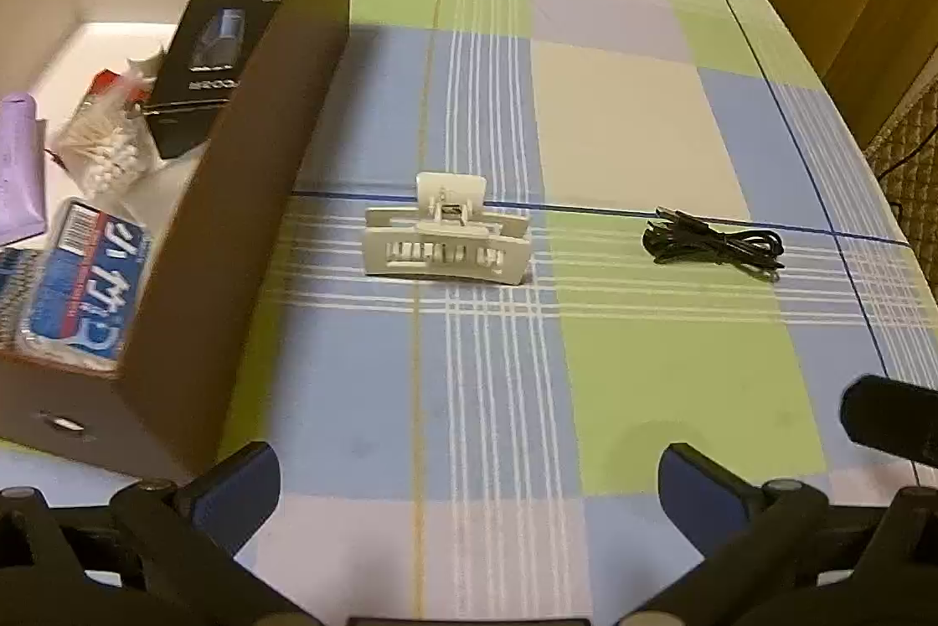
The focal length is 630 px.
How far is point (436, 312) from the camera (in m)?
0.318
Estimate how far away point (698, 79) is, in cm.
46.8
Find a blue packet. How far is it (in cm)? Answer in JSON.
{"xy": [89, 293], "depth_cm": 24.5}
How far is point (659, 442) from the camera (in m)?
0.294
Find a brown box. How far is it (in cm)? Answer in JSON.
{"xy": [252, 235], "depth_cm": 27.9}
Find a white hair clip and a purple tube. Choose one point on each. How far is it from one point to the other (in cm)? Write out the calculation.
White hair clip: pixel (445, 239), depth ≈ 30.0 cm
Purple tube: pixel (16, 168), depth ≈ 30.3 cm
Gap across the image ≈ 27.1 cm
Depth gap = 30.3 - 30.0 = 0.3 cm
Straight-line distance = sqrt(gap across the image^2 + depth gap^2) = sqrt(27.1^2 + 0.3^2) = 27.1 cm
